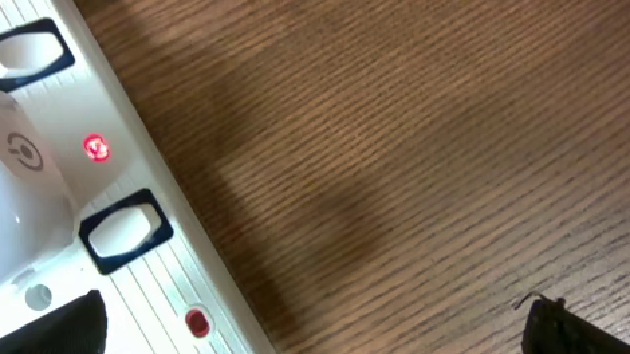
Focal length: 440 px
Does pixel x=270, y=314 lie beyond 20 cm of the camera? no
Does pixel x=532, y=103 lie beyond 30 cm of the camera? no
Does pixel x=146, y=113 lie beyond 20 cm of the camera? no
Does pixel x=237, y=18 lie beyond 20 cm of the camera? no
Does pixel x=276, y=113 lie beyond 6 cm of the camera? yes
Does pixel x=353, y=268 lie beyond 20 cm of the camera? no
